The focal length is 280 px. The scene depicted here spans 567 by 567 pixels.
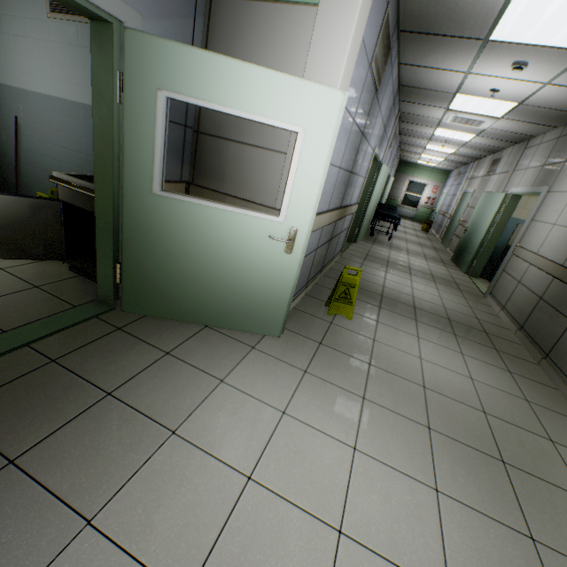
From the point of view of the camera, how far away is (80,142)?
3.15 m

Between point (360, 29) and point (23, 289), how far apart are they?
3.49 m

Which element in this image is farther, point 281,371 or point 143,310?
point 143,310

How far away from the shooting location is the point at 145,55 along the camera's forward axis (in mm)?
1790

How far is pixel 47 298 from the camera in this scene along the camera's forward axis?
8.14ft

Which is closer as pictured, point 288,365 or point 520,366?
point 288,365

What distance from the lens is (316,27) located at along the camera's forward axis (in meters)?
2.05

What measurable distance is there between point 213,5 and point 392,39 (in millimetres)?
2329

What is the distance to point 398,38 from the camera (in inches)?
144

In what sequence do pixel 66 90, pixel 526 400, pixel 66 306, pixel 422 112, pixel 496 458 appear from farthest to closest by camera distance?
pixel 422 112 → pixel 66 90 → pixel 526 400 → pixel 66 306 → pixel 496 458

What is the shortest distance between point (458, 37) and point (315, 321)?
370 centimetres

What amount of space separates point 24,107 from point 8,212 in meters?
1.68

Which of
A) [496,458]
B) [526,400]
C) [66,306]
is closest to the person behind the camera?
[496,458]

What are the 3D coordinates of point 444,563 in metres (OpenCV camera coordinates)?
(0.76, 1.33, 1.35)

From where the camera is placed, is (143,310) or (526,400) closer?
(143,310)

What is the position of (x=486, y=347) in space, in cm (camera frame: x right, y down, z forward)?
(260, 82, 362)

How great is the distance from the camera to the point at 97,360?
1983 millimetres

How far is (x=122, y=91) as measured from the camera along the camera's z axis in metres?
1.91

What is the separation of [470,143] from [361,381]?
926 centimetres

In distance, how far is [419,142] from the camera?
33.5 feet

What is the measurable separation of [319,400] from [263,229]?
1384 mm

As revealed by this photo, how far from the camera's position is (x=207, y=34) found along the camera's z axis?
7.79 feet

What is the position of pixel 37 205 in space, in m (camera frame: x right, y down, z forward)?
(-2.29, -0.73, 2.64)
